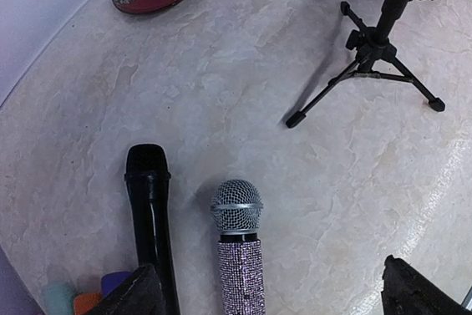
**How far must you still advance to be level with the black microphone at (x=147, y=176)?
Options: 77.4 cm | 16.2 cm | 169.2 cm | 35.4 cm**
16.2 cm

**Check whether the glittery purple microphone at (x=236, y=207) sits less than 33 cm away from the jaw tips.
Options: Yes | No**
Yes

**The gripper should point straight at the small tripod. How far must it move in each in-plane direction?
Options: 10.3 cm right / 4.7 cm down | 10.3 cm left / 4.7 cm up | 10.3 cm right / 4.7 cm up | 10.3 cm left / 4.7 cm down**
10.3 cm right / 4.7 cm up

**if the hand moves 11 cm straight ahead, does it still fall short of the small tripod
Options: Yes | No**
Yes

**Looking at the gripper, is the black microphone at (x=147, y=176) off to its left or its right?
Options: right | left**
left

